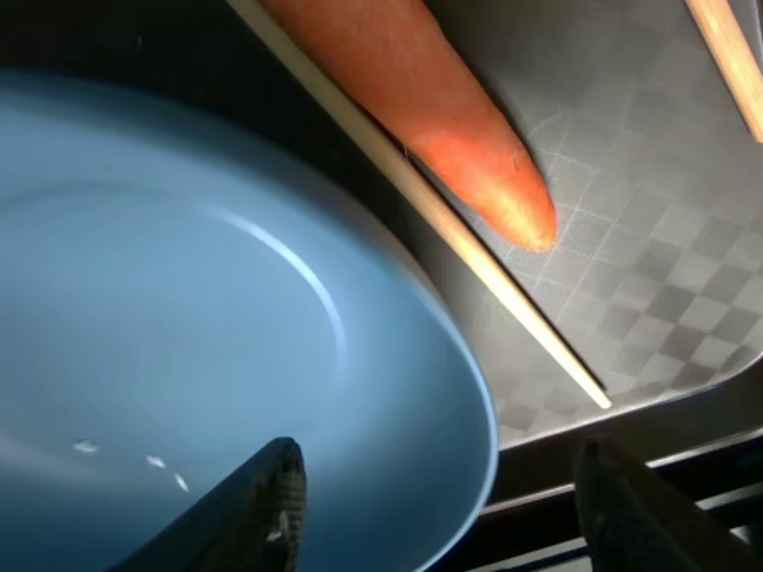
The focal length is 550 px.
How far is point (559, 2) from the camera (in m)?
0.129
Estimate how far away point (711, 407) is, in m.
0.186
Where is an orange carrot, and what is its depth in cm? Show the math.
Location: (462, 129)
Edge pixels: (378, 123), (453, 48)
Size in the image = sqrt((453 - 378)^2 + (123 - 48)^2) = 106 px
Actual size ≈ 2.5 cm
Depth = focal length * actual size / size in the image = 550 * 2.5 / 106 = 13.0 cm
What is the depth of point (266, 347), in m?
0.170
